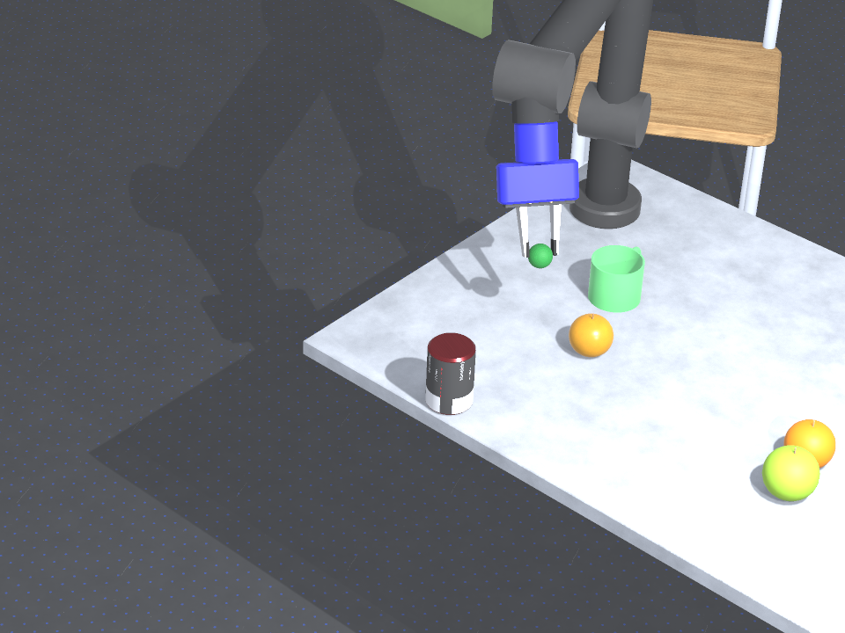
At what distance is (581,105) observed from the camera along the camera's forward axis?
342.1cm

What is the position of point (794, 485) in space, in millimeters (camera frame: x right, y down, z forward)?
(540, 246, 2906)

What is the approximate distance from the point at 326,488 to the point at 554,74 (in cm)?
118.5

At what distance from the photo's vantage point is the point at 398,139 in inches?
196.94

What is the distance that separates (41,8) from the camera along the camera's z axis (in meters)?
5.503

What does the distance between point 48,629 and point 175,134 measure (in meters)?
1.718

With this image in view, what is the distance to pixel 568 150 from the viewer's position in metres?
4.983

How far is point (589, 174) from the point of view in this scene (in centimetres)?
351.1

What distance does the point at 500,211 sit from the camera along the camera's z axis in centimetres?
475.1

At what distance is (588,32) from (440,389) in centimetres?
61.7

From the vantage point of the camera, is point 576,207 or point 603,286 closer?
point 603,286

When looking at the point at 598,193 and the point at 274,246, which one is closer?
the point at 598,193

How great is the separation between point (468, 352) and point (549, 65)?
46.0 centimetres

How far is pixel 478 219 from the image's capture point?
4721 millimetres

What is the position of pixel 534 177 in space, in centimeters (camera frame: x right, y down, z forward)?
(17.6, -21.8, 313.2)

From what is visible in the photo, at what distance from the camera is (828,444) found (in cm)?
297.3

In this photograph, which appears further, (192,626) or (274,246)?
(274,246)
